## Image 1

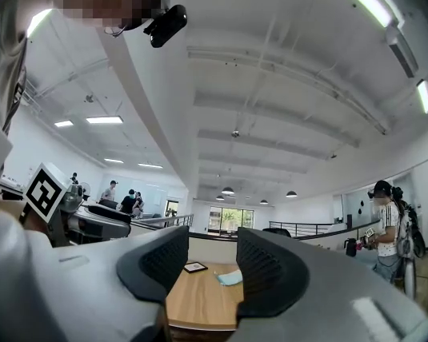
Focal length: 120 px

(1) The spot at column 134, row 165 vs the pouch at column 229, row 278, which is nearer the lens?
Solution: pouch at column 229, row 278
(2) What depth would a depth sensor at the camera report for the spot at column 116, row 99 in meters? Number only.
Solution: 2.35
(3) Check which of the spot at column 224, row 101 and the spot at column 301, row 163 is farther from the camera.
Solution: spot at column 301, row 163
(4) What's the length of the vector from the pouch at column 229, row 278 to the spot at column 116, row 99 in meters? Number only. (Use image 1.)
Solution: 4.13
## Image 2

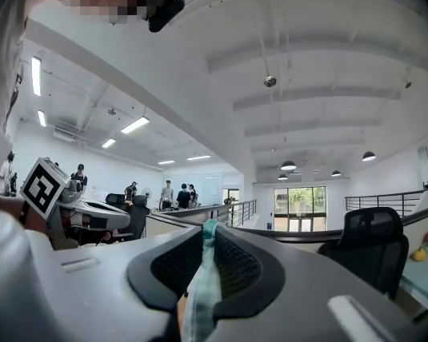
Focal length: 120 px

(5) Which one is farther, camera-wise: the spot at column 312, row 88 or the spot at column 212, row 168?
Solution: spot at column 212, row 168
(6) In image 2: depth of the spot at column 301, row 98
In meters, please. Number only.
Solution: 2.41
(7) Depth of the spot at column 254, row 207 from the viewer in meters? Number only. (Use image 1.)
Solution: 6.71
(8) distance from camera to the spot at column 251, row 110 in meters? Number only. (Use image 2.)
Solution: 3.33
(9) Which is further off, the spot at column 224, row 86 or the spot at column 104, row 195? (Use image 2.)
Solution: spot at column 104, row 195
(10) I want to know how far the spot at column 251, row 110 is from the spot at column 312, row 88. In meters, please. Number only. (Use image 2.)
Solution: 1.81
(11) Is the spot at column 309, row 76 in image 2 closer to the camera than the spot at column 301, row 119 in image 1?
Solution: yes
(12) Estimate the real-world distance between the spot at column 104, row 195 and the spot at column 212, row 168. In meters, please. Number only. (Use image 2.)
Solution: 5.29
